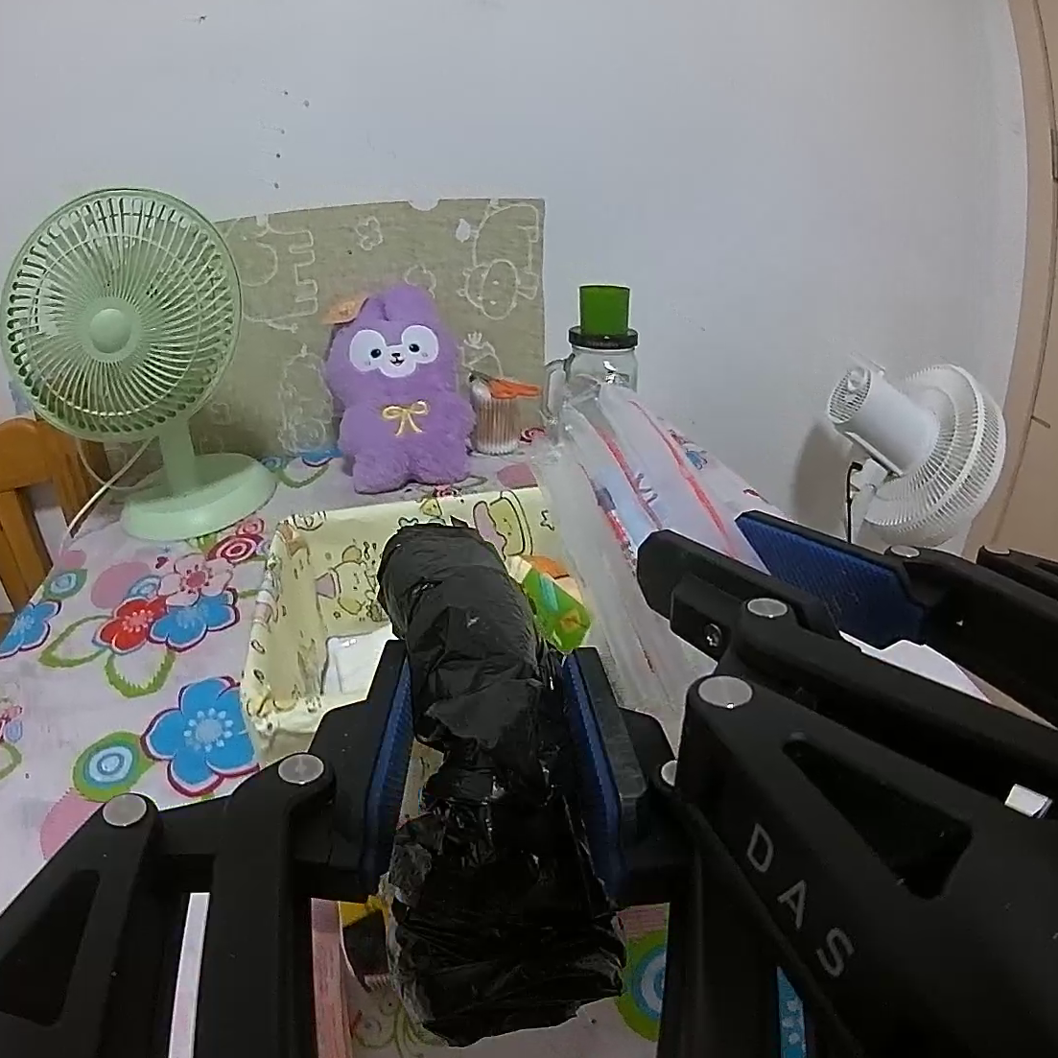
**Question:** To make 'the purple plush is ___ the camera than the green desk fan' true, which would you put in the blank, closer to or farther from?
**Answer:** Farther from

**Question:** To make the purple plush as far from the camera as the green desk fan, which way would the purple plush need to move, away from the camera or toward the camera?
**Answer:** Toward the camera

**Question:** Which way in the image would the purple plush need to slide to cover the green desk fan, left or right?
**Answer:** Left

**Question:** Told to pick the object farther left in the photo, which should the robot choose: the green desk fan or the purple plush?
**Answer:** The green desk fan

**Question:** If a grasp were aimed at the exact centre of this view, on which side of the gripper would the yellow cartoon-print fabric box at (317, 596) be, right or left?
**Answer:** Left

